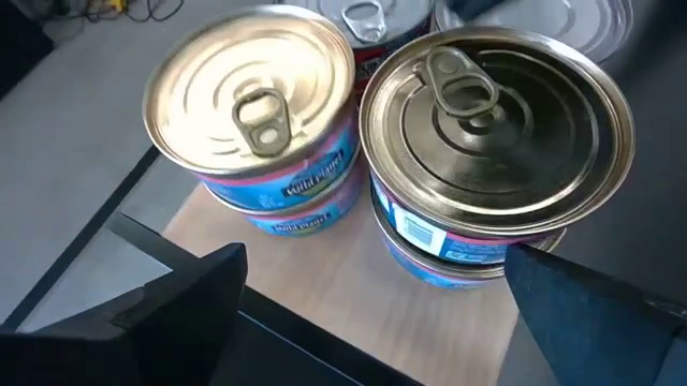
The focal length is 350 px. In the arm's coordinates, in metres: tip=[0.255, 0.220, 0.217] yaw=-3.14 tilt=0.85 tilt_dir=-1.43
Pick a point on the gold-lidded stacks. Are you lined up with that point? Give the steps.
Gold-lidded stacks: at (252, 107)
Spot straight below the gripper: (390, 303)
Error right in the image ≈ -0.046 m
Error up in the image ≈ 0.058 m
Image right, in the arm's axes = (cos(yaw), sin(yaw)) = (cos(-3.14), sin(-3.14)) = (-1.000, -0.002)
Image up, in the arm's axes = (-sin(yaw), cos(yaw)) = (0.002, -1.000)
Move = error right × image right + error up × image up = -0.046 × (-1.000, -0.002) + 0.058 × (0.002, -1.000) = (0.046, -0.058) m
Target = tip + move = (0.255, 0.220) + (0.046, -0.058) = (0.301, 0.162) m
Distance to move = √(0.046² + (-0.058)²) = 0.074 m
Lined up (within 0.02 m)? 0.074 ≥ 0.02, so no
